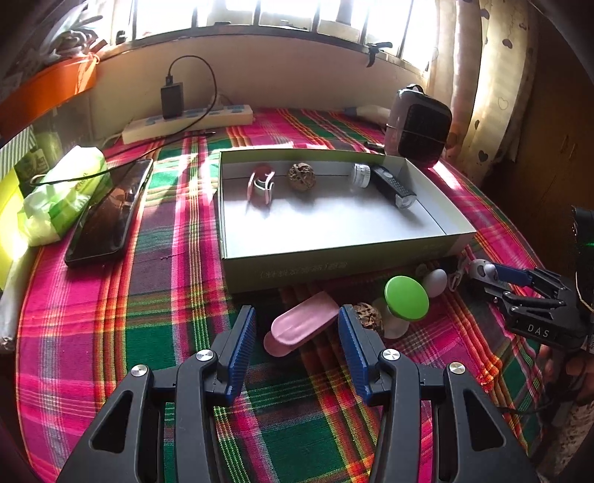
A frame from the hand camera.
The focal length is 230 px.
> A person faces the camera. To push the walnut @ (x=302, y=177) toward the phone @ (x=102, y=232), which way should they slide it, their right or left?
right
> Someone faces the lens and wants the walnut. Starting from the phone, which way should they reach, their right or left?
left
